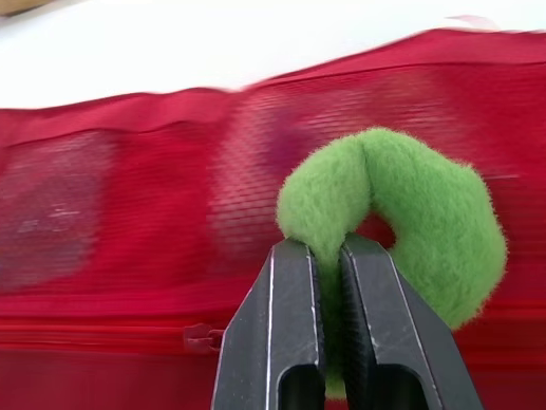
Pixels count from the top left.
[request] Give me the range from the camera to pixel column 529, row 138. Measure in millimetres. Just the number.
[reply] 124
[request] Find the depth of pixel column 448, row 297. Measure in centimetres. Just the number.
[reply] 8.6
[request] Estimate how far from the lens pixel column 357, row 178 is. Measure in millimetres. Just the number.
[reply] 96
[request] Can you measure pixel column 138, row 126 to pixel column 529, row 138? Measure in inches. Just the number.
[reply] 6.0
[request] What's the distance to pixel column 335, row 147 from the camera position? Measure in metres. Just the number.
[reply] 0.102
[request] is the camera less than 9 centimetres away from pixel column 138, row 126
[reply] nope
